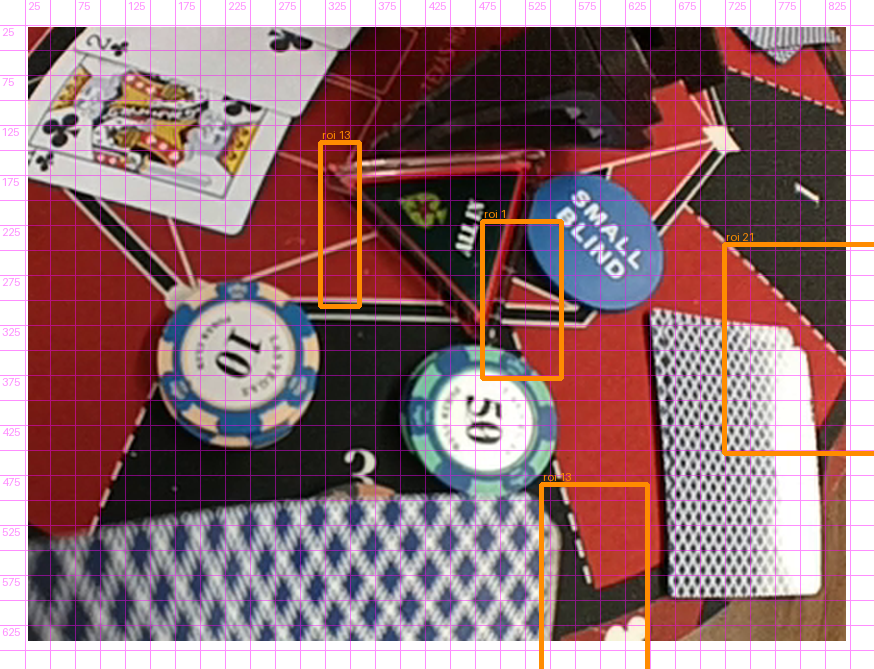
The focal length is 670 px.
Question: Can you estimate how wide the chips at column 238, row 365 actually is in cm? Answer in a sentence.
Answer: I'd say 3.9 centimeters.

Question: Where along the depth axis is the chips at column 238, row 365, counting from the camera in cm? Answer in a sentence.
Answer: It's 15.9 centimeters away.

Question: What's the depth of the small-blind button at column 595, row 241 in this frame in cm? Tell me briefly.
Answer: 19.6 centimeters or so.

